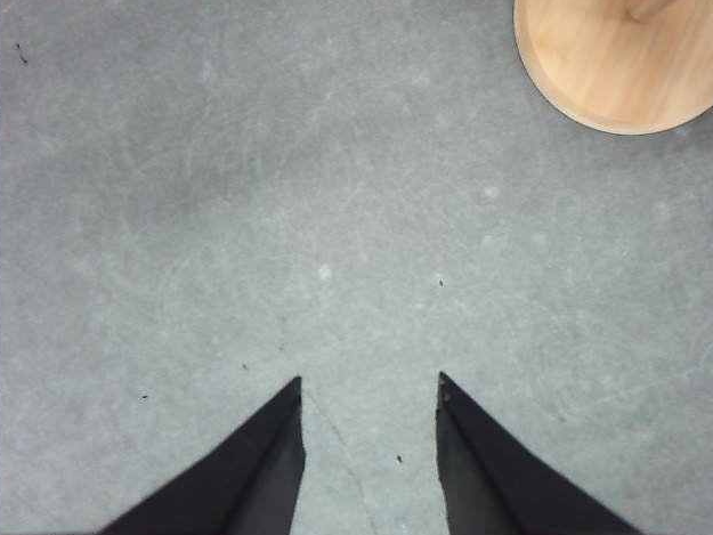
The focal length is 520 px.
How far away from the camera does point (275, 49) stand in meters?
0.355

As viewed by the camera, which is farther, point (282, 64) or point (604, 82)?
point (282, 64)

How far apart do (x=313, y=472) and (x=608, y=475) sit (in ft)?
0.665

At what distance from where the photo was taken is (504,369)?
0.352 meters

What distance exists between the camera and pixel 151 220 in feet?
1.198

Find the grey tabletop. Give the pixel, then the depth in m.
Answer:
(220, 223), 0.362 m

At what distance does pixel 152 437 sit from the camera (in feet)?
1.214

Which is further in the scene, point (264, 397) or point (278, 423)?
point (264, 397)

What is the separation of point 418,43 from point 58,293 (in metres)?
0.302

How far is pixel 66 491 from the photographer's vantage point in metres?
0.375

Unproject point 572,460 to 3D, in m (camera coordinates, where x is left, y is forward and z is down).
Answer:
(-0.147, 0.352, 0.132)

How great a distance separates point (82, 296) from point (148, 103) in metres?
0.142

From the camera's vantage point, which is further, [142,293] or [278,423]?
[142,293]

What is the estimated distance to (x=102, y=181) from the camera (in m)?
0.366

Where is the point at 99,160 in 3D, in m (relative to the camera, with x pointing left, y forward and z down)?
(0.177, 0.366, -0.074)

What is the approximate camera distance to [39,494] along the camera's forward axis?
37.7 cm

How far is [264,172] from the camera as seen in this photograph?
35.9 centimetres

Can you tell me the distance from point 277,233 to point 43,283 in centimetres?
16.8
